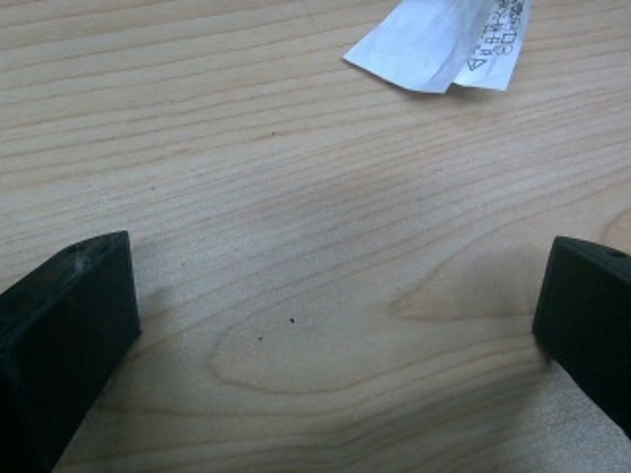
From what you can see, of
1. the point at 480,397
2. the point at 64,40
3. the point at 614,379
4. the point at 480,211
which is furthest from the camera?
the point at 64,40

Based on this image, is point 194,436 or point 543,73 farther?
point 543,73

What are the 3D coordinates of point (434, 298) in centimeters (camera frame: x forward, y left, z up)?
(10.2, -2.8, -1.5)

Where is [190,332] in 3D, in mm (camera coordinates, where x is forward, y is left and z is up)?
(96, 29, -22)

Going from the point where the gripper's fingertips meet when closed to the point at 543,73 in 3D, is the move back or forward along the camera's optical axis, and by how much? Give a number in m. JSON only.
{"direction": "forward", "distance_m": 0.022}

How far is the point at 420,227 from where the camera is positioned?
0.362ft

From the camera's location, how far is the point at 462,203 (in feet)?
0.374

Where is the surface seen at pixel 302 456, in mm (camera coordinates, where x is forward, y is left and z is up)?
(86, 3, -45)

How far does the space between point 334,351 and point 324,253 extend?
24 millimetres

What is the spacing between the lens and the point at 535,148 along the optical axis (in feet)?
0.404

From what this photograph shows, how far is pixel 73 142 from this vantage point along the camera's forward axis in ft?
0.385

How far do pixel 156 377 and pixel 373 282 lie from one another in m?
0.054

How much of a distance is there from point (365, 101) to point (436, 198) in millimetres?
37

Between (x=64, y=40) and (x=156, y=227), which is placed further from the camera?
(x=64, y=40)

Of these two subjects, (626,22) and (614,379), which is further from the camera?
(626,22)

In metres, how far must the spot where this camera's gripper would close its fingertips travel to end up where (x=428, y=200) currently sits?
0.031

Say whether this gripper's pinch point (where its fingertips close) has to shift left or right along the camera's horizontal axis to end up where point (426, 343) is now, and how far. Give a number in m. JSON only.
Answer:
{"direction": "right", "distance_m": 0.021}

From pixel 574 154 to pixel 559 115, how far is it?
1.4 cm

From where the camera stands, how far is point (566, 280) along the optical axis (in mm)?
81

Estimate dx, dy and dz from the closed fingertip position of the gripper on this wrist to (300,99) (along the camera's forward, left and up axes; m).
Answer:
(0.013, 0.009, 0.048)

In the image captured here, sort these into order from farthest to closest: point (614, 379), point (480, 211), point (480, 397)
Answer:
point (480, 211) → point (480, 397) → point (614, 379)

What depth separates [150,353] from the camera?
3.69 inches

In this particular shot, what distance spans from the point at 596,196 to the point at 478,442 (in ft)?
0.239

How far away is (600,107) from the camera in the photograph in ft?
0.430

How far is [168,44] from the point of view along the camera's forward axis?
0.442ft

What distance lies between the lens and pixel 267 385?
0.302 ft

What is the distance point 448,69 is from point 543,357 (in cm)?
8.3
